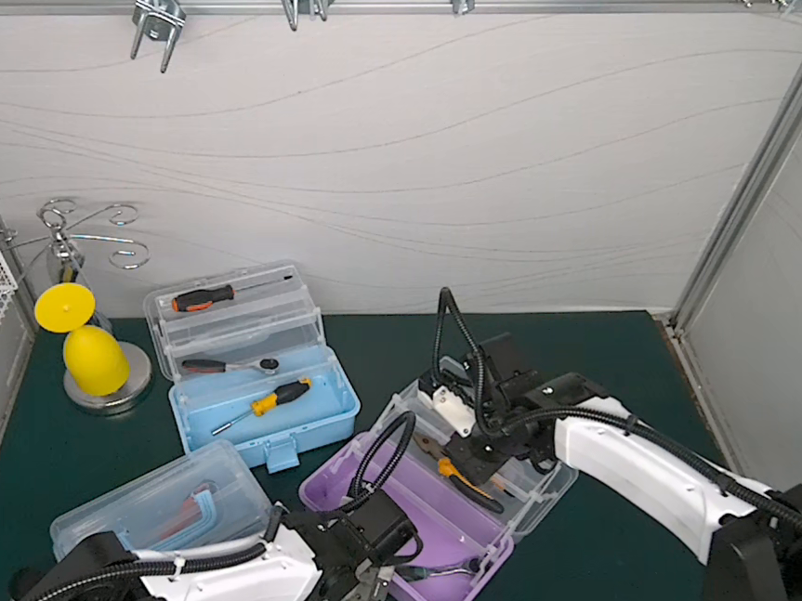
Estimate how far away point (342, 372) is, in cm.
107.0
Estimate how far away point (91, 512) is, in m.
0.853
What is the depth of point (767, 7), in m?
0.811
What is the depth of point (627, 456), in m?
0.576
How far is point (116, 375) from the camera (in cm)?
99.5
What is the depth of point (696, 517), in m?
0.512
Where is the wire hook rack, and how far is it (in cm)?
(67, 239), 92.0 cm
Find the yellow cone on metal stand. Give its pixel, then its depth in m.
(101, 372), 0.968 m
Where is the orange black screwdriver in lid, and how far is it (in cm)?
(189, 302), 105.9 cm
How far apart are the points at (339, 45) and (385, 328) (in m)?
0.411
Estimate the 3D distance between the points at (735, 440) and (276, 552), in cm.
91.3
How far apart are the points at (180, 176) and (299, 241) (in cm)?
21.7
